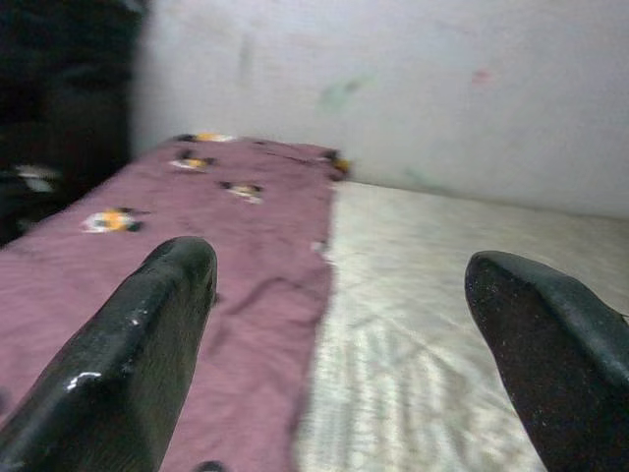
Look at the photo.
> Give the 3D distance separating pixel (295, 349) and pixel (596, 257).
I get 89.7 centimeters.
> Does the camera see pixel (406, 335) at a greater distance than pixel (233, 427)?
yes
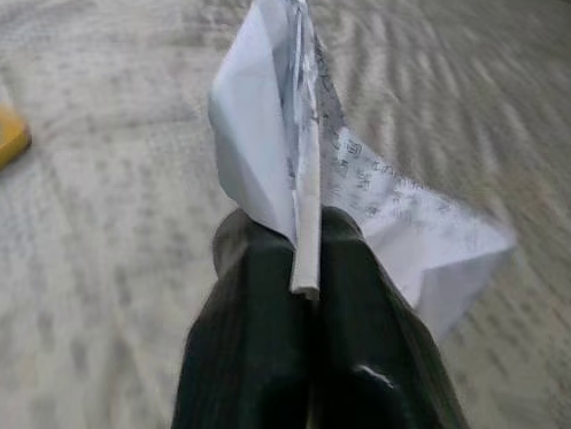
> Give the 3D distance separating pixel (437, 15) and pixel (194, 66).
I get 49.1 centimeters.
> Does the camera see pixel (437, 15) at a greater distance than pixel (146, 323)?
yes
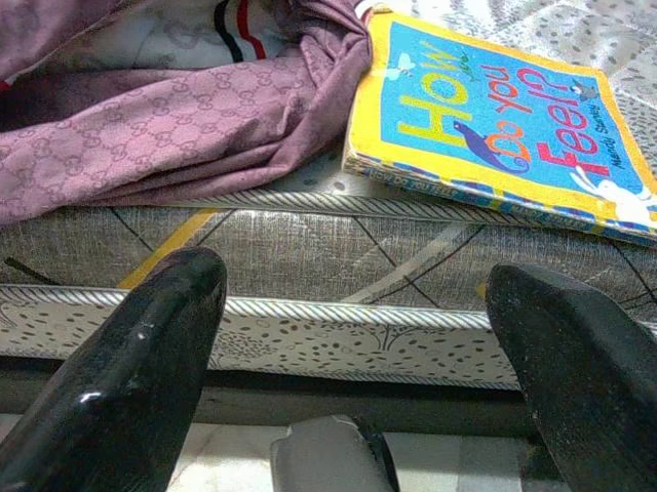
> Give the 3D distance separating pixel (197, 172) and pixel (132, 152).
I get 3.3 centimeters.
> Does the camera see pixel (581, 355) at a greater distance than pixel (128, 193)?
no
